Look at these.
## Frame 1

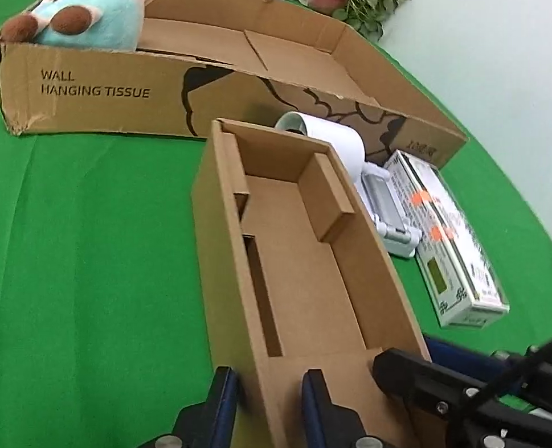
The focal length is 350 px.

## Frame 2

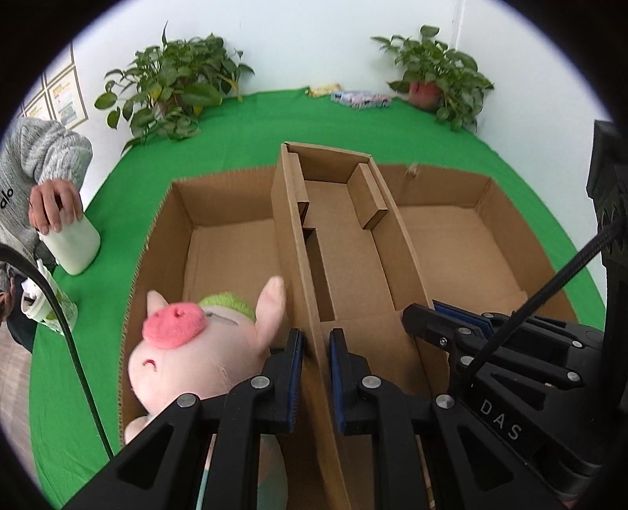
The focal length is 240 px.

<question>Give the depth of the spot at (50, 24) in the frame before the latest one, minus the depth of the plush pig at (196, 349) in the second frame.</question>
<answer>32 mm</answer>
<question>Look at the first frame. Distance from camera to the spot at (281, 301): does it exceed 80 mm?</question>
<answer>yes</answer>
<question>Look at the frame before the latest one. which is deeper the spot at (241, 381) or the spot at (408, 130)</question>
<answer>the spot at (408, 130)</answer>
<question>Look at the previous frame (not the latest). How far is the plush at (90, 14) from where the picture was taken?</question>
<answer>150 mm</answer>
